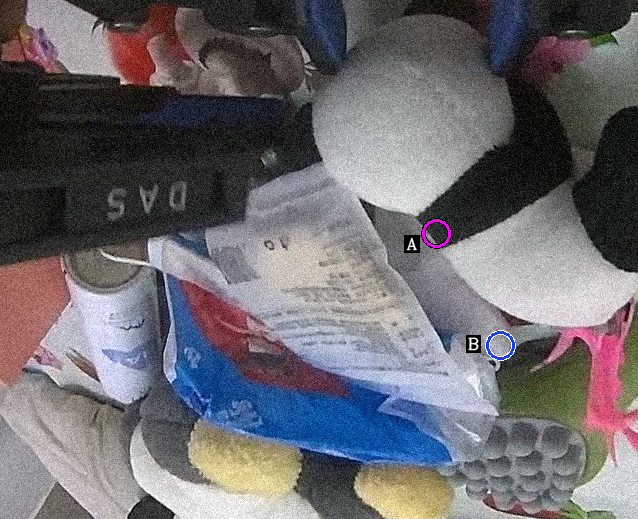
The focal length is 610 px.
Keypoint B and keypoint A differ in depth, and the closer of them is keypoint A.
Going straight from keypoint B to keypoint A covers 12.4 centimetres.
